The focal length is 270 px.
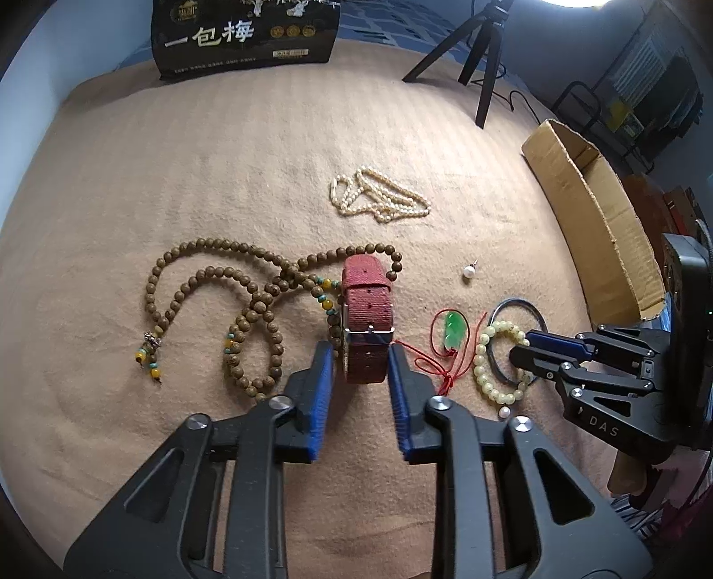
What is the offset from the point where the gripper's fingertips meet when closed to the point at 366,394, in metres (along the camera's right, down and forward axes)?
(0.006, 0.030, 0.018)

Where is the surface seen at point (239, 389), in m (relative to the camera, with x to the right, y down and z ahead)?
(-0.065, 0.060, 0.135)

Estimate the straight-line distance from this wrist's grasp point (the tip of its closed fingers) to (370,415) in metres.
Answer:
0.045

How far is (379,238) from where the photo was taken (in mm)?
189

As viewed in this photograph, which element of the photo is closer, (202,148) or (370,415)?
(370,415)

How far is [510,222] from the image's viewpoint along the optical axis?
0.743 feet

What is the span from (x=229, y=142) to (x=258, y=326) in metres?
0.162

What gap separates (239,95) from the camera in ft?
0.740

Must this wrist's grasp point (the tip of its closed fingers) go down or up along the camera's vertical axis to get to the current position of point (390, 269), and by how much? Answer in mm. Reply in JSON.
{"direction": "up", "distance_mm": 43}

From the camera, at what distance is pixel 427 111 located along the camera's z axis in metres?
0.274

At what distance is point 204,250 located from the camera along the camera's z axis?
0.160 m

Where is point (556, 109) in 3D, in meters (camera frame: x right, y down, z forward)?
(1.395, -1.200, 1.252)

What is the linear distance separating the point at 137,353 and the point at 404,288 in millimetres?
166

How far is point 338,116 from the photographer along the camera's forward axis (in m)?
0.235

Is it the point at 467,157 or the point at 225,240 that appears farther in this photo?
the point at 467,157

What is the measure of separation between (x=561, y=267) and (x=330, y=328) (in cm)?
23.8

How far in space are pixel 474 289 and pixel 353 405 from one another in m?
0.119

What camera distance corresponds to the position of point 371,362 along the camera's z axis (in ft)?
0.379

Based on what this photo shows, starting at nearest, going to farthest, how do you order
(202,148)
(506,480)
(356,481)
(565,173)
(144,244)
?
(506,480) → (356,481) → (144,244) → (202,148) → (565,173)

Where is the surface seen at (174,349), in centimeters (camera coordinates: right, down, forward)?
(-10.9, 4.1, 13.3)

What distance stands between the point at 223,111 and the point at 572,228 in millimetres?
384

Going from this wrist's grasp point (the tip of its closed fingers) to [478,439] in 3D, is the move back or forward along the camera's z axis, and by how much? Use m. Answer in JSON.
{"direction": "back", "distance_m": 0.075}

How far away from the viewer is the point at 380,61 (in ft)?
1.028

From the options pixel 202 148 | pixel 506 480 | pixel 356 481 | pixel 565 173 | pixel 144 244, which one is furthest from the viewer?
pixel 565 173

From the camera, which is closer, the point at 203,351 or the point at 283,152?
the point at 203,351

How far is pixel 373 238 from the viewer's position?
18.8 cm

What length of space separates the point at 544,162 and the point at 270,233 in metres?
0.308
